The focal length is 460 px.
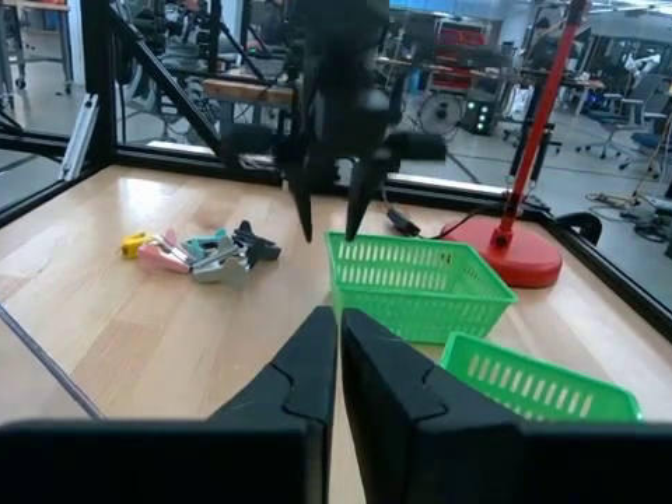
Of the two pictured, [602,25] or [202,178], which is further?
[602,25]

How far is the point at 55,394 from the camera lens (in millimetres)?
273

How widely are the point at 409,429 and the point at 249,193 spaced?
649 mm

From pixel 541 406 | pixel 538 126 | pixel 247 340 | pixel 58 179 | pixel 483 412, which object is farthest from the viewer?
pixel 58 179

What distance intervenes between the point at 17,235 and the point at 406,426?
521 millimetres

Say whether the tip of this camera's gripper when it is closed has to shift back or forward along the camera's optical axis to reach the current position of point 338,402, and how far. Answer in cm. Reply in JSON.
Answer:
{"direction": "forward", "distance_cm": 20.6}

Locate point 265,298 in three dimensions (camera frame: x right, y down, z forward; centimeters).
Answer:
(-6.7, 4.4, 42.3)

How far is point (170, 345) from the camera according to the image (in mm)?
338

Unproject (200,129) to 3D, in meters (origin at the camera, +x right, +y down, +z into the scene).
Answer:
(-0.216, -0.195, 0.706)

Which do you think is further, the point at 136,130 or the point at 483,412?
the point at 136,130

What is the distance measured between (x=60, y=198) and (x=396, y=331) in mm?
463

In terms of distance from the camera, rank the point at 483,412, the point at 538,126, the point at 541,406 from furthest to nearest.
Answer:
the point at 538,126 → the point at 541,406 → the point at 483,412

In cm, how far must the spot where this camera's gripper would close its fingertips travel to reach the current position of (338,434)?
20.4

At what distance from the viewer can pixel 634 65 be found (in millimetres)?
3635

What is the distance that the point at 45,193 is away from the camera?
0.55 metres

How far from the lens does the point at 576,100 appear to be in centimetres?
385.8

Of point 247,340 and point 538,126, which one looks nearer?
point 247,340

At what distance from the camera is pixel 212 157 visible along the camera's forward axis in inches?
28.97

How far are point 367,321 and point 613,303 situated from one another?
55.2 centimetres

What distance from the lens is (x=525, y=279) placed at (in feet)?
1.76

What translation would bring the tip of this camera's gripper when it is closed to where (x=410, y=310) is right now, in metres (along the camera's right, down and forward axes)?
(0.061, 0.030, 0.278)

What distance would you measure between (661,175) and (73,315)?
14.107 ft

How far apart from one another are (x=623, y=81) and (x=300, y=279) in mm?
4162

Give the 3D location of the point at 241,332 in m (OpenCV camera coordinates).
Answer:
(-0.079, 0.066, 0.369)

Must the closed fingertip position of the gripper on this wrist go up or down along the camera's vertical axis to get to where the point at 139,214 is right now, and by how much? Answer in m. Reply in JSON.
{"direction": "up", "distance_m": 0.065}

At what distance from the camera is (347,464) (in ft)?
0.88

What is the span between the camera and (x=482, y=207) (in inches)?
29.62
